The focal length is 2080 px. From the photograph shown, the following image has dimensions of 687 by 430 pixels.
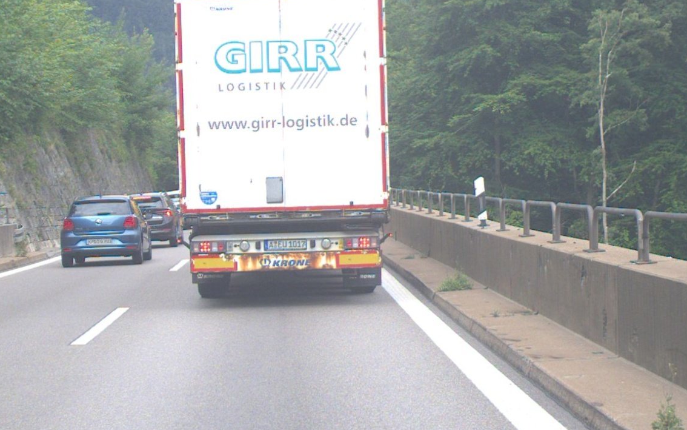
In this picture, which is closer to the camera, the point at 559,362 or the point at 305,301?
the point at 559,362

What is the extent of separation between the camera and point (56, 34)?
212ft

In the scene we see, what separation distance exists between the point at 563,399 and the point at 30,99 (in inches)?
1727

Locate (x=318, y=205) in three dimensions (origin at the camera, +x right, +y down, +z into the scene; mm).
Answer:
(-288, -113, 24466)

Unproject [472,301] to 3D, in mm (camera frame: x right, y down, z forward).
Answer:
(1454, 967, 23525)

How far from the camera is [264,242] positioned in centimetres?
2471

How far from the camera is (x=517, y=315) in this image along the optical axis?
20.9 meters

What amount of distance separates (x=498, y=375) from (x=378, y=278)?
1057 cm

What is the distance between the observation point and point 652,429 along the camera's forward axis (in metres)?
11.7

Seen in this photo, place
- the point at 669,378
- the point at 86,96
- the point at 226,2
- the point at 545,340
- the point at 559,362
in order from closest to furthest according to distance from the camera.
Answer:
the point at 669,378, the point at 559,362, the point at 545,340, the point at 226,2, the point at 86,96

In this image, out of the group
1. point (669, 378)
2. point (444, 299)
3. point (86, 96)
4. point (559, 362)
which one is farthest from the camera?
point (86, 96)

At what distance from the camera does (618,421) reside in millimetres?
12661

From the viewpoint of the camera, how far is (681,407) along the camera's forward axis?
12.6 metres

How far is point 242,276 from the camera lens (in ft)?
88.5

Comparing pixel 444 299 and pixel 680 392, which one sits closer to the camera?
pixel 680 392

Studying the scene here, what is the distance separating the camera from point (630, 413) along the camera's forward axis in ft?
40.4

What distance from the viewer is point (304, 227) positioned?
28.0 metres

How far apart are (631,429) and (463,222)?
832 inches

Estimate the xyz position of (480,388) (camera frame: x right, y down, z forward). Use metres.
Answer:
(1.01, 1.27, 15.34)

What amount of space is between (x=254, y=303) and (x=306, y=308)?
1285 mm

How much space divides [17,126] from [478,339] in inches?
1639

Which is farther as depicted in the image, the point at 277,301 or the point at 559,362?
the point at 277,301

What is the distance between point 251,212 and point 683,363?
1104 cm
